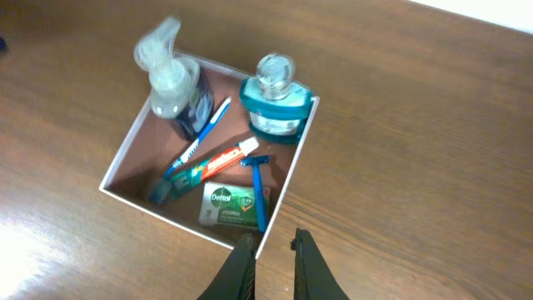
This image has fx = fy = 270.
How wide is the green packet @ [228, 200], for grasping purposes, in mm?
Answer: 69
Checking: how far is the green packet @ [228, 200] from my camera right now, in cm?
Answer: 35.8
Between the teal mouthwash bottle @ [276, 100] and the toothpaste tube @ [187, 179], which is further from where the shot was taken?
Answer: toothpaste tube
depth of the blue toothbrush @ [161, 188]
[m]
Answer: 0.392
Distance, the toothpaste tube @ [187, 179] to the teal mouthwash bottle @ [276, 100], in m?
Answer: 0.189
